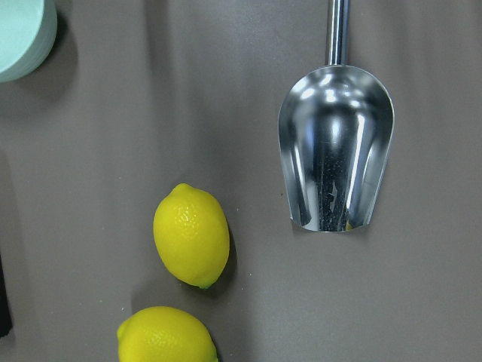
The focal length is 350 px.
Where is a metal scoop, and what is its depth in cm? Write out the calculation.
Location: (337, 151)
Opposite edges: (282, 106), (393, 127)
Span in the image = sqrt((393 - 282)**2 + (127 - 106)**2) = 113 px
True span ~ 9.6 cm
Depth = focal length * true span / span in the image = 350 * 9.6 / 113 = 29.7 cm
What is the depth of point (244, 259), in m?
0.342
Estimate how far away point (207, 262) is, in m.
0.290
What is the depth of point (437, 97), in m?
0.326
